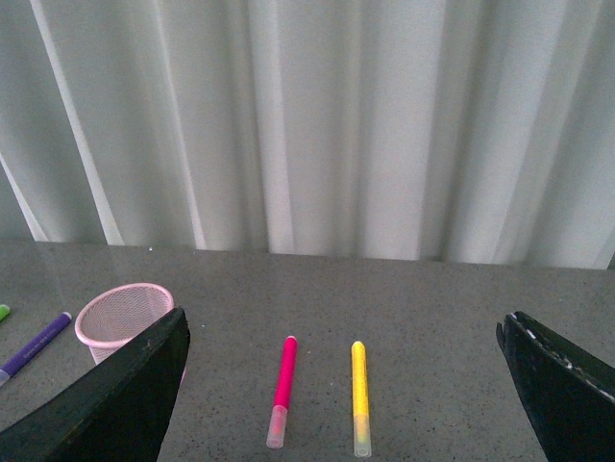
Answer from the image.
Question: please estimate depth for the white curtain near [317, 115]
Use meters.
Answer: approximately 0.549 m

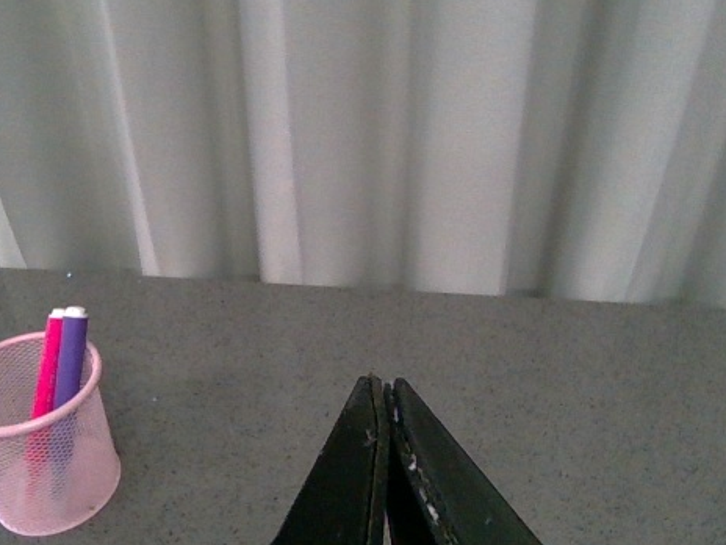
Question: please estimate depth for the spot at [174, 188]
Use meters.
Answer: approximately 0.611 m

